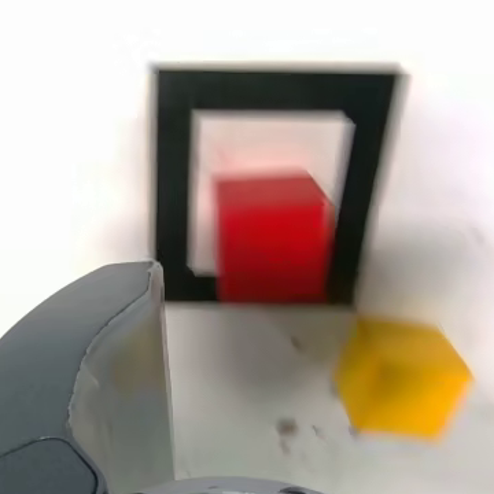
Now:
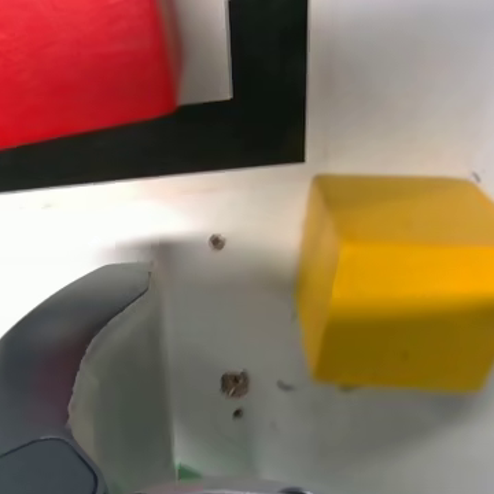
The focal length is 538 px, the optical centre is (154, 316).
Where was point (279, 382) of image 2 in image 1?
[314, 429]
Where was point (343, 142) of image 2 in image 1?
[375, 302]
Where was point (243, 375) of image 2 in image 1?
[294, 423]
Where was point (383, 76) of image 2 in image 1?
[400, 274]
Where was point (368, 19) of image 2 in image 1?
[397, 249]
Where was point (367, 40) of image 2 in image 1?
[395, 258]
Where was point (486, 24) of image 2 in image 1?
[451, 259]
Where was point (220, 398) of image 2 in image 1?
[276, 437]
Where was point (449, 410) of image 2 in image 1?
[412, 454]
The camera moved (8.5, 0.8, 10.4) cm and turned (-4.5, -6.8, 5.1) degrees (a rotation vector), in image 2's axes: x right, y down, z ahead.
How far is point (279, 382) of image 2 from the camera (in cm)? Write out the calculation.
Same point in image 1: (314, 429)
Lens distortion: small
Without the rotation = (314, 429) rotated by (4.5, 6.8, -5.1) degrees = (392, 372)
Shift in x = 392 - 279 = 113 px
Pixels from centre = 392 - 154 = 238 px
Depth = (focal length * move right - pixels from centre * move ahead) / shift = (538 * 8.5 - 238 * 10.4) / 113 = (4573 - 2475.2) / 113 = 2097.8 / 113 = 18.6 cm
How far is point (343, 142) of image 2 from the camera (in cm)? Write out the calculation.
Same point in image 1: (375, 302)
Lens distortion: small
Without the rotation = (375, 302) rotated by (4.5, 6.8, -5.1) degrees = (451, 234)
Shift in x = 451 - 343 = 108 px
Pixels from centre = 451 - 154 = 297 px
Depth = (focal length * move right - pixels from centre * move ahead) / shift = (538 * 8.5 - 297 * 10.4) / 108 = (4573 - 3088.8) / 108 = 1484.2 / 108 = 13.7 cm
